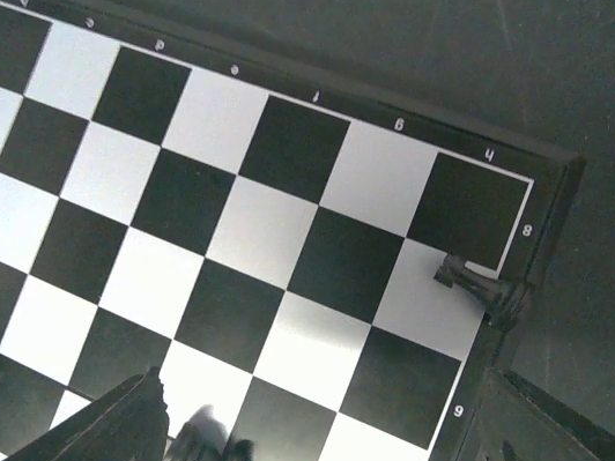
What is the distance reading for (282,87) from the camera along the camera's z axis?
0.163m

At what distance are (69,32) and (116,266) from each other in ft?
0.311

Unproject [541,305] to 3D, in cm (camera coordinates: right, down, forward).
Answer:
(8.3, 2.7, 15.9)

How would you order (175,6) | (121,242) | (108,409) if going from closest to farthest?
(108,409) < (121,242) < (175,6)

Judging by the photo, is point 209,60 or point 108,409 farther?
point 209,60

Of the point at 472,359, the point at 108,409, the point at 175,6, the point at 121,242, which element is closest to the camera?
the point at 108,409

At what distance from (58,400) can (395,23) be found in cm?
19.1

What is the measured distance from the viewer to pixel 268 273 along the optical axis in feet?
0.518

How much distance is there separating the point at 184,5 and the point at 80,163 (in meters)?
0.079

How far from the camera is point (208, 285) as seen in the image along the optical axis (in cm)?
16.0

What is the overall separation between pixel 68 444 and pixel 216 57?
14.2 centimetres

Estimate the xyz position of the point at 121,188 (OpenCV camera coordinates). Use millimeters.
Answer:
(-69, -15, 168)

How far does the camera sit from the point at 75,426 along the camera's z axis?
6.6 cm

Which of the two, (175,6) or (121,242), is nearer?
(121,242)

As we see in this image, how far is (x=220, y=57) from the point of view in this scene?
0.168 m

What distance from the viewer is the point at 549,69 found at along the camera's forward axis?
0.547 feet

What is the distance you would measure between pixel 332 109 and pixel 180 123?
0.184ft

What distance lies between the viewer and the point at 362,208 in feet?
0.510

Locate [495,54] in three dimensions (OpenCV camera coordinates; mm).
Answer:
(71, -66, 170)

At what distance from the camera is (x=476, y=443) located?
0.144 metres

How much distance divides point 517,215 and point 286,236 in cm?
7.8

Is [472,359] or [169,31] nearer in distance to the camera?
[472,359]

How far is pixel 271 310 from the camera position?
0.156 meters
